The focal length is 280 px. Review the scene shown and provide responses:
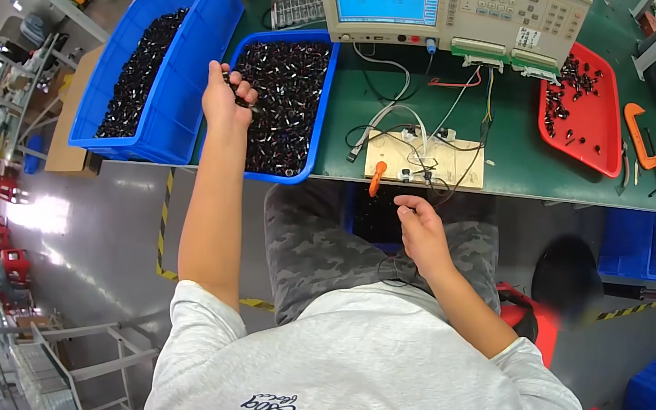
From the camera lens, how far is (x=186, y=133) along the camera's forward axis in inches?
19.85

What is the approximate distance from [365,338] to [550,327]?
2.187 ft

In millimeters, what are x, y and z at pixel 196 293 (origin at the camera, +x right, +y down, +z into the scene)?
(-175, 119, 326)

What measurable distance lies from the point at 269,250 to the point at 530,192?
59.3cm

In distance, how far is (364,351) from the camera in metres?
0.347

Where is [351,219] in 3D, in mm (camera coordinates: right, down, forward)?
(97, 60, 1149)

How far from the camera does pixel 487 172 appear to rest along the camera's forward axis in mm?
423

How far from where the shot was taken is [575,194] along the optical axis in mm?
376

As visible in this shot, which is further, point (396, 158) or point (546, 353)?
point (546, 353)

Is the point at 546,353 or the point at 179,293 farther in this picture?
the point at 546,353

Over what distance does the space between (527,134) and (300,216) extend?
0.545 metres

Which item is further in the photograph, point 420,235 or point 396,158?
point 396,158

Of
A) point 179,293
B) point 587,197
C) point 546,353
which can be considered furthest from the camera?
point 546,353

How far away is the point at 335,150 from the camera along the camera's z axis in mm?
487

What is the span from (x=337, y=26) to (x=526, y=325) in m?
0.812

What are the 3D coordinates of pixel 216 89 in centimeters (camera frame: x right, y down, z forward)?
(-17.5, -17.4, 37.9)

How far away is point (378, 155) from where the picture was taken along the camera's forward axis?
0.450m

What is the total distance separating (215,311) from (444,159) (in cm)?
41.2

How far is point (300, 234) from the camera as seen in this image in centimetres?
65.9

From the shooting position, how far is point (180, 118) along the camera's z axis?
0.481 m

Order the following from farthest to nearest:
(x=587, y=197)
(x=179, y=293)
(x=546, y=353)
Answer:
(x=546, y=353) > (x=587, y=197) > (x=179, y=293)

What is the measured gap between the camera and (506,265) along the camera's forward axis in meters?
1.042

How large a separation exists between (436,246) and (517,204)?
36.22 inches
